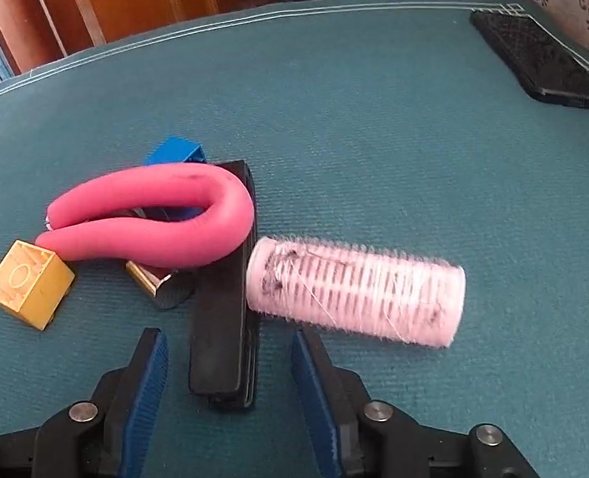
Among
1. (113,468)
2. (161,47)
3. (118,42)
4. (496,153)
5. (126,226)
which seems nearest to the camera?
(113,468)

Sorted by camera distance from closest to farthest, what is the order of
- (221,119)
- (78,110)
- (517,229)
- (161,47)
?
(517,229) < (221,119) < (78,110) < (161,47)

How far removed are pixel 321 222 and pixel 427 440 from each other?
0.10 metres

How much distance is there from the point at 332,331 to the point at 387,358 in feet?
0.07

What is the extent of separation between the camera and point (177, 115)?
23.6 centimetres

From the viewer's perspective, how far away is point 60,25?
88.3 cm

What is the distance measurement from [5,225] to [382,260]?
0.725ft

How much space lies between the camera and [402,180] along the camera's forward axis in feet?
0.57

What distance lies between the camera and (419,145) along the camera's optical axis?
188 mm

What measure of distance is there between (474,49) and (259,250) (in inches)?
10.26

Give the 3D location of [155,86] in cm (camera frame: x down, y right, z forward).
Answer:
(-12.2, -10.6, 27.2)

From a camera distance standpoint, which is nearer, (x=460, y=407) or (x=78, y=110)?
(x=460, y=407)

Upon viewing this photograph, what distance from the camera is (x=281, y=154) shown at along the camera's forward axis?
0.640 ft

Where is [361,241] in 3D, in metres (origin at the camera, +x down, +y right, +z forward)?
(0.001, 0.027, 0.153)

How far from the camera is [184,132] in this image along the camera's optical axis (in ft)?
0.73

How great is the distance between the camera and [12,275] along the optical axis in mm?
135

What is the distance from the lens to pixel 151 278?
13.5 cm

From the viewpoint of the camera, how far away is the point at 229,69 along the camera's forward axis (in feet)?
0.88

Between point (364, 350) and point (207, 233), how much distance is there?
65 mm

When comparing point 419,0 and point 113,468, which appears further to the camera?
point 419,0

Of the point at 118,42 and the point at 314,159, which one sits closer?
the point at 314,159

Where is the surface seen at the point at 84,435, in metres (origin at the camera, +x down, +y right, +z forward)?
(0.041, -0.041, 0.063)

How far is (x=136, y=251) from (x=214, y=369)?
0.05 m
